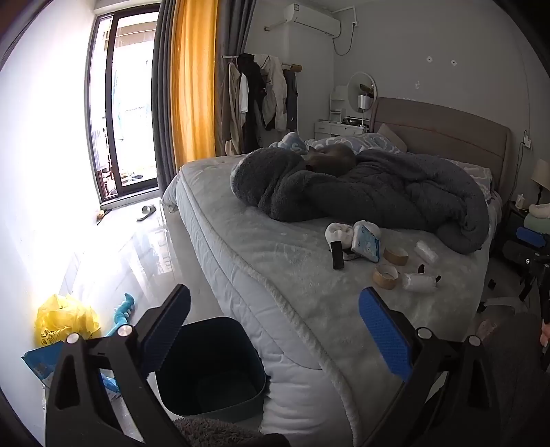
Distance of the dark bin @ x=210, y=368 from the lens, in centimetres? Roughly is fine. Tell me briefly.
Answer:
51 cm from the camera.
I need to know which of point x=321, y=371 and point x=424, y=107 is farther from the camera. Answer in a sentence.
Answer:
The farther one is point x=424, y=107.
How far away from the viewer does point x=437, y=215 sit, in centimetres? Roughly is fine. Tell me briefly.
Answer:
Approximately 45 cm.
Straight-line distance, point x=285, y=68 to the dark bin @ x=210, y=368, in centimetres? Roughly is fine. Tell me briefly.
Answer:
approx 258 cm
